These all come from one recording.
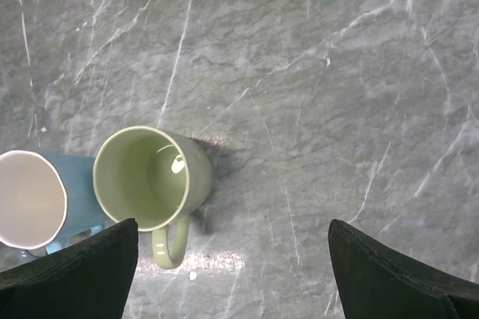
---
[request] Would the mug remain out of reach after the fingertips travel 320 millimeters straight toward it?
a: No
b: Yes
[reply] a
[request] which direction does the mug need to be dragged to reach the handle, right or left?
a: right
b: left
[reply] a
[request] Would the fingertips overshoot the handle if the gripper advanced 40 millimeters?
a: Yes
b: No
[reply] b
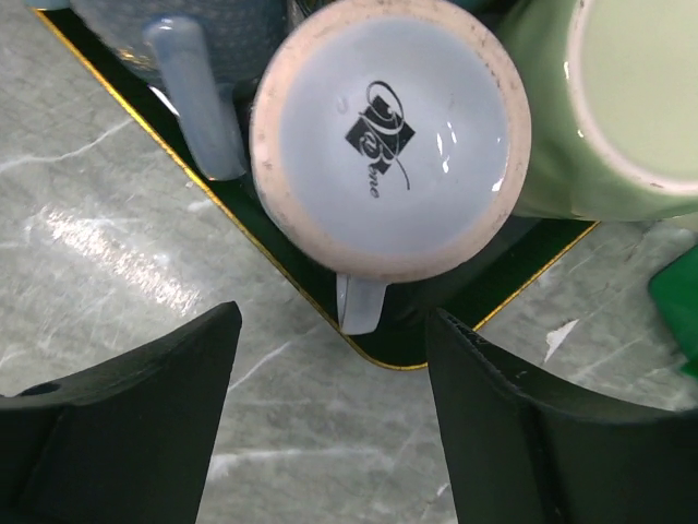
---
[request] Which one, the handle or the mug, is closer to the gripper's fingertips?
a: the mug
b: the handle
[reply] a
